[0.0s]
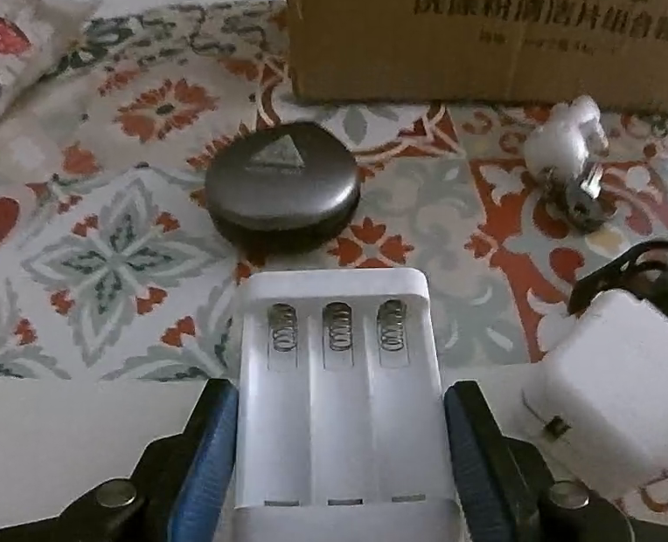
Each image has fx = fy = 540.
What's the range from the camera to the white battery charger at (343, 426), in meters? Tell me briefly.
Roughly 0.114 m.
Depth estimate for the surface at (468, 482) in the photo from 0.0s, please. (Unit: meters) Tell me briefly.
The surface at (468, 482) in the photo from 0.0s sits about 0.094 m away.
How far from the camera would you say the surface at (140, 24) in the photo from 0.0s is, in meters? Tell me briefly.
The depth is 0.324 m.
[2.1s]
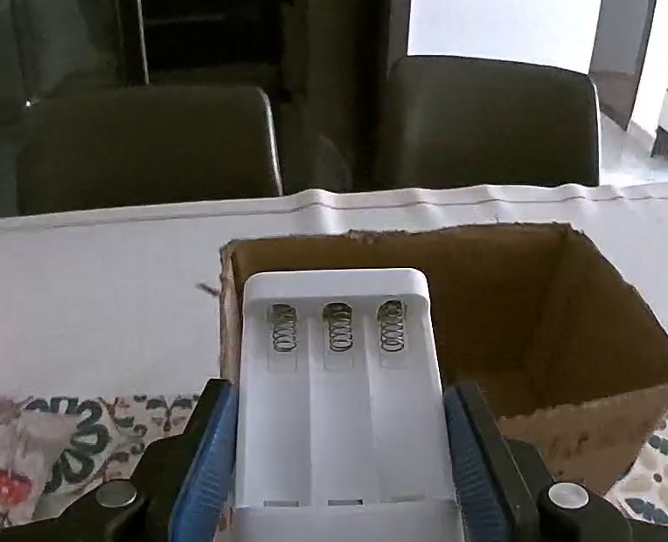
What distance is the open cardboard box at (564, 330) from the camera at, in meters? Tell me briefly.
Maybe 0.361 m.
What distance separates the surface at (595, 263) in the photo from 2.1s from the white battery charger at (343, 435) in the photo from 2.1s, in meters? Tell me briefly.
Approximately 0.267 m.
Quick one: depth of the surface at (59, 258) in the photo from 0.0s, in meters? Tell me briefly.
Approximately 0.187 m.
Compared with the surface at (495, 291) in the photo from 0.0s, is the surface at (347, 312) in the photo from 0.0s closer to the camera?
yes
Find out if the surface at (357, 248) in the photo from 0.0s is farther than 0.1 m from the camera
yes
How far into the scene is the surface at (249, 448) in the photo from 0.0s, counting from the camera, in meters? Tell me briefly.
0.110 m, roughly.
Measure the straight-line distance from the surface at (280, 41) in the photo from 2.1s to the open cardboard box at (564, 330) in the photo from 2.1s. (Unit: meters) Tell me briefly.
I'd say 1.438 m.
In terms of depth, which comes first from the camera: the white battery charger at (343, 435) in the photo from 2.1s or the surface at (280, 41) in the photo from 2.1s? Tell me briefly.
Looks like the white battery charger at (343, 435) in the photo from 2.1s.
